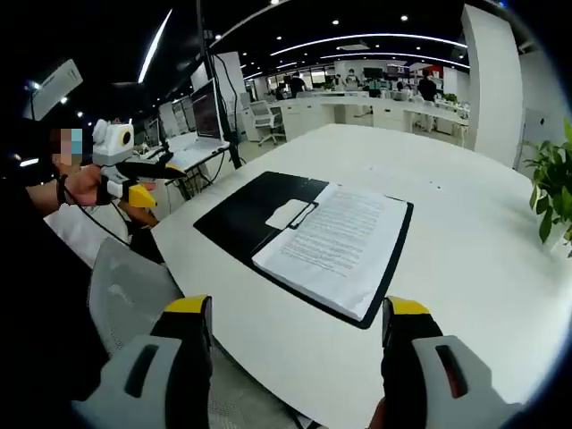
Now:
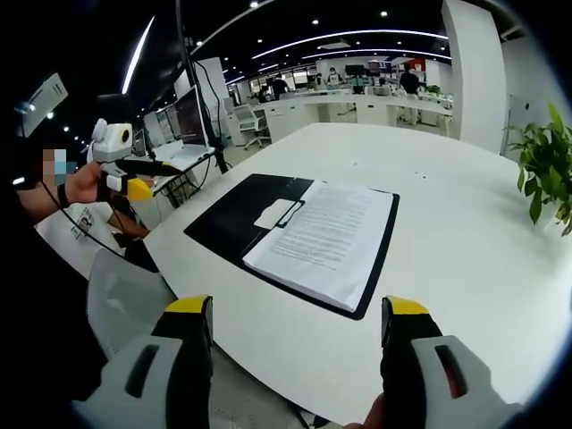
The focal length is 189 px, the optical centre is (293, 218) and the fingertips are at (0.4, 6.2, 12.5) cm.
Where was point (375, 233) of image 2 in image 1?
[387, 242]
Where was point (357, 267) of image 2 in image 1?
[367, 276]
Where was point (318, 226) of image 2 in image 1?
[331, 230]
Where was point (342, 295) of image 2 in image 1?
[350, 303]
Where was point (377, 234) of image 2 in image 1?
[389, 243]
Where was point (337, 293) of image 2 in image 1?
[345, 301]
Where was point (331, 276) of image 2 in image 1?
[340, 283]
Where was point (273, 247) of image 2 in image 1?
[284, 248]
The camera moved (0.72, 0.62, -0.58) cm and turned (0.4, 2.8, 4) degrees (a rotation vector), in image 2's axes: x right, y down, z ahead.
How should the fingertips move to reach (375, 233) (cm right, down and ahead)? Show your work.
In image 1: (387, 242)
Lens distortion: small
Without the rotation = (387, 242) rotated by (-0.4, -2.8, -4) degrees = (377, 237)
Shift in y = 237 - 233 = 4 px, too small to triangulate
Depth by eye ≈ 32.7 cm
Right of the camera ≈ 15.4 cm
Down from the camera ≈ 2.9 cm
Offset = (right, down, depth) - fingertips = (15.4, 2.9, 32.7) - (0.4, 6.2, 12.5) = (15.0, -3.3, 20.2) cm
If I closed now, would that point be between the fingertips? no
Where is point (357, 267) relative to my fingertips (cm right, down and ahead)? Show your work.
In image 1: (367, 276)
Lens distortion: small
Without the rotation = (367, 276) rotated by (-0.4, -2.8, -4) degrees = (361, 271)
Shift in x = 361 - 357 = 4 px, too small to triangulate
Depth by eye ≈ 27.7 cm
Right of the camera ≈ 10.0 cm
Down from the camera ≈ 7.7 cm
Offset = (right, down, depth) - fingertips = (10.0, 7.7, 27.7) - (0.4, 6.2, 12.5) = (9.6, 1.5, 15.2) cm
If I closed now, would that point be between the fingertips? no
